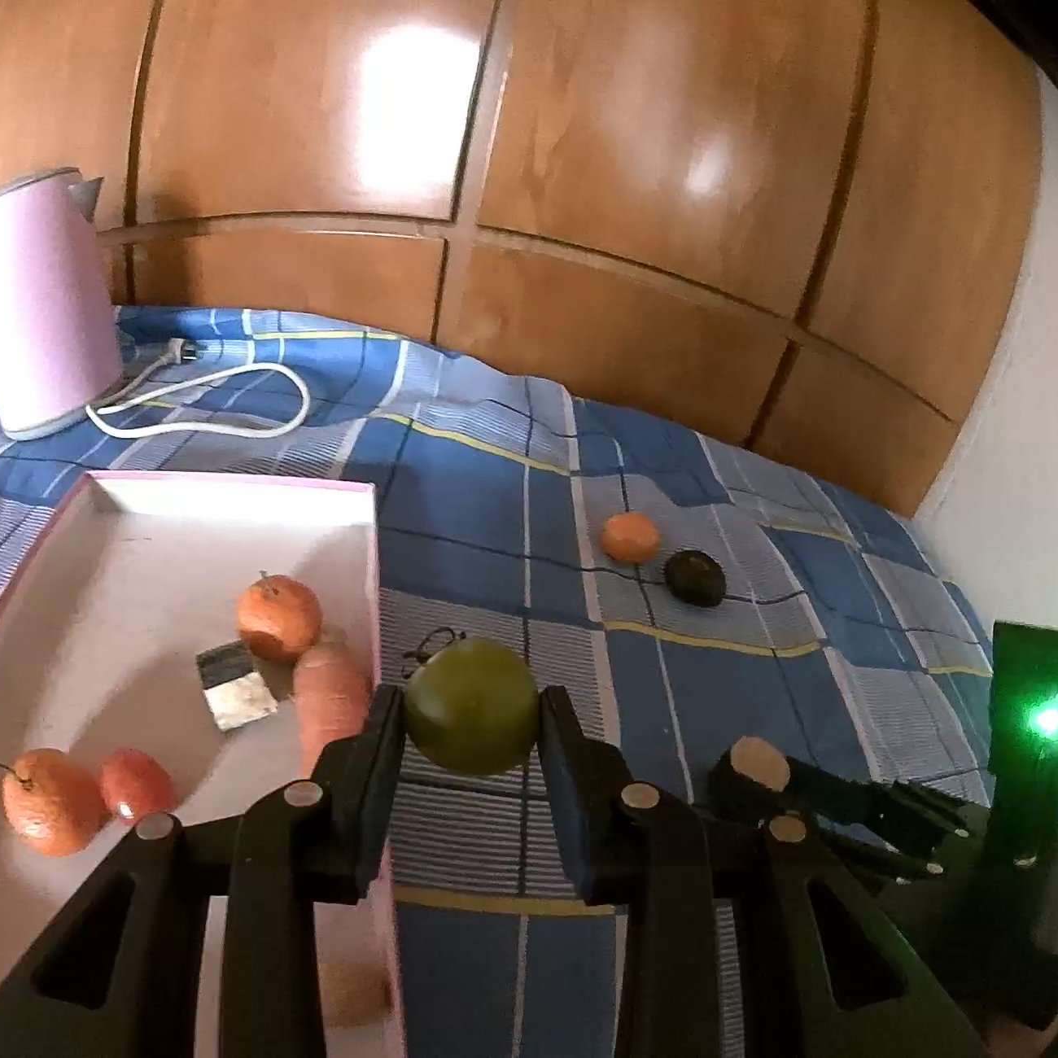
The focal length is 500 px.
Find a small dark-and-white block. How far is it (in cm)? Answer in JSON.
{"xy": [235, 686], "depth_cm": 16.6}
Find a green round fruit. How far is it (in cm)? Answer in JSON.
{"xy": [471, 705], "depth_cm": 10.5}
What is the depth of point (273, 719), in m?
0.186
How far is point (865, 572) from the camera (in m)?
0.371
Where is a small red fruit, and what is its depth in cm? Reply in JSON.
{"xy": [137, 784], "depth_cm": 13.0}
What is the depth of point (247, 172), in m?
0.347
